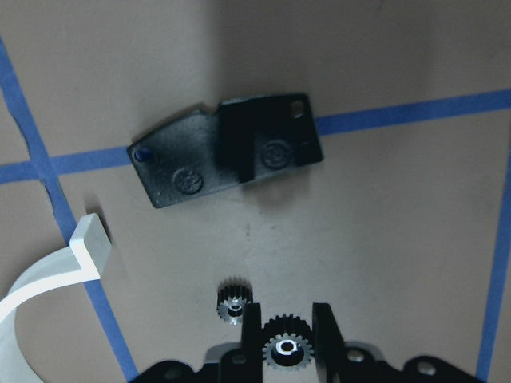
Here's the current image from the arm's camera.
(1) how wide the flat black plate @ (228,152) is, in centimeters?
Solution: 3.6 cm
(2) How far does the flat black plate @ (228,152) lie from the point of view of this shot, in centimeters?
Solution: 17.1 cm
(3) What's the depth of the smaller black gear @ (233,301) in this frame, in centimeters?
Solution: 20.6 cm
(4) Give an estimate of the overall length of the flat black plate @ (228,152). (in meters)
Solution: 0.086 m
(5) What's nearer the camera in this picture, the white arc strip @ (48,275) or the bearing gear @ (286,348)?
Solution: the bearing gear
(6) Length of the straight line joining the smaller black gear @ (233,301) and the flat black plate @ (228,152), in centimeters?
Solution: 8.6 cm
